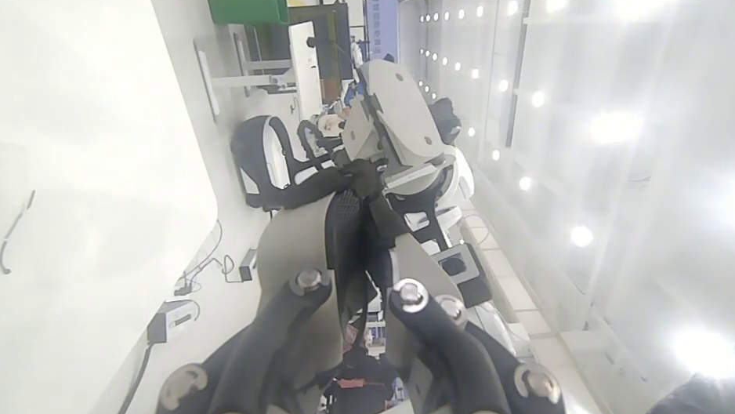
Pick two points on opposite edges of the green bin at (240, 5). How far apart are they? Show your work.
Real size ≈ 50.5 cm
Opposite edges: (210, 12), (286, 2)
Apparent size = √((286 − 210)² + (12 − 2)²) = 77 px
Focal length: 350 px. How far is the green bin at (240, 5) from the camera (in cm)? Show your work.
Distance = focal length × real size ÷ apparent size = 350 × 50.5 ÷ 77 = 229.5 cm
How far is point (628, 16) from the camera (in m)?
4.12
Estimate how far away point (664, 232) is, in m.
3.94
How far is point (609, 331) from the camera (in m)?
4.63
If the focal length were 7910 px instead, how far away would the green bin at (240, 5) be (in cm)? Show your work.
Distance = focal length × real size ÷ apparent size = 7910 × 50.5 ÷ 77 = 5187.7 cm
